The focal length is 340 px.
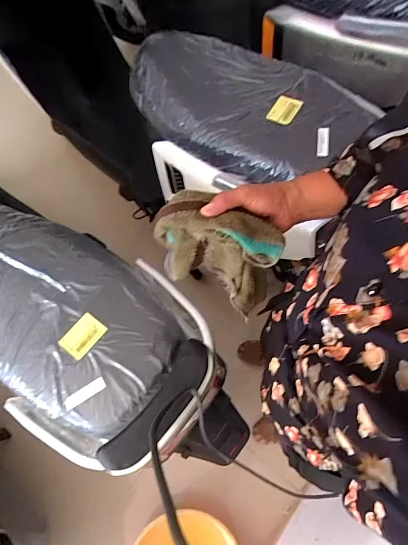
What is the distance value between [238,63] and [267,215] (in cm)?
66.7

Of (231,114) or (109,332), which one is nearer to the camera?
(109,332)

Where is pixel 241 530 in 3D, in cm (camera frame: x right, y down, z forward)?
(13.9, 96.9, 116.7)

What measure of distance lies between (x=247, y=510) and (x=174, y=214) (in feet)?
4.173

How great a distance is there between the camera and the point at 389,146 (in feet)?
1.394

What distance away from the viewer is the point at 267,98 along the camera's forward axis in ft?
2.847

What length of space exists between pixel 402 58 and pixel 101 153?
3.439ft

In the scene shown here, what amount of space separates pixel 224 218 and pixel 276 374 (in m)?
0.216

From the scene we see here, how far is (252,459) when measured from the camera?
1223 mm

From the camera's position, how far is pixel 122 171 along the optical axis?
1.378 metres

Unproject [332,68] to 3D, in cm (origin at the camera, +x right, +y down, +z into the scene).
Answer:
(43.4, -67.3, 124.2)

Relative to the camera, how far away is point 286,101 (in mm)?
856

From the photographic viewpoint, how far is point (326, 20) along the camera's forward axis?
1.189 m

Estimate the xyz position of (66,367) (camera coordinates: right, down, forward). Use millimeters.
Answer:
(-250, 176, 612)

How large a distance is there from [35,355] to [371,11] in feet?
4.284

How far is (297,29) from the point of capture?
128.3 cm

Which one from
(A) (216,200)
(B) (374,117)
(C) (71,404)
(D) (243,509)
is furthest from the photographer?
(D) (243,509)

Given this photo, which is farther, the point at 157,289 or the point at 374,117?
the point at 374,117

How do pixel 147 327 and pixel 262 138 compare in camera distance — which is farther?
pixel 262 138

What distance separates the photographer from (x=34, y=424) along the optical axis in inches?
25.36

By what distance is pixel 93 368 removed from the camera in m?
0.602

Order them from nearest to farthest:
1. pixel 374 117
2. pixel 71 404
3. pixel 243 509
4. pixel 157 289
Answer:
pixel 71 404
pixel 157 289
pixel 374 117
pixel 243 509

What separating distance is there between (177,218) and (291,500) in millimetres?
1315
